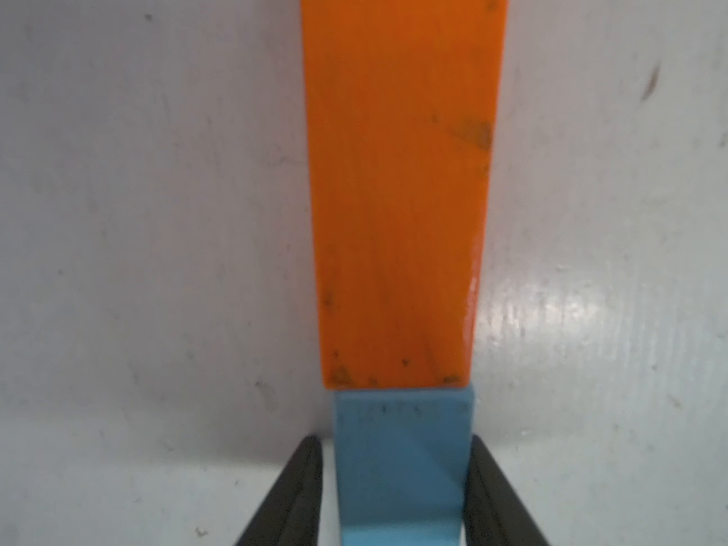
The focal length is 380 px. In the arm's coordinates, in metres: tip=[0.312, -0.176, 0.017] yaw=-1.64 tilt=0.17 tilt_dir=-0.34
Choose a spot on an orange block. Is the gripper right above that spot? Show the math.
Orange block: pixel (397, 134)
Where the gripper would land: (371, 443)
Offset right in the image ≈ 0.004 m
Offset up in the image ≈ 0.071 m
Image right, in the arm's axes = (cos(yaw), sin(yaw)) = (cos(-1.64), sin(-1.64)) = (-0.069, -0.998)
Image up, in the arm's axes = (-sin(yaw), cos(yaw)) = (0.998, -0.069)
Move = offset right × image right + offset up × image up = 0.004 × (-0.069, -0.998) + 0.071 × (0.998, -0.069) = (0.071, -0.009) m
Target = tip + move = (0.312, -0.176) + (0.071, -0.009) = (0.383, -0.185) m
Distance to move = √(0.071² + (-0.009)²) = 0.072 m
Lined up (within 0.02 m)? 0.072 ≥ 0.02, so no
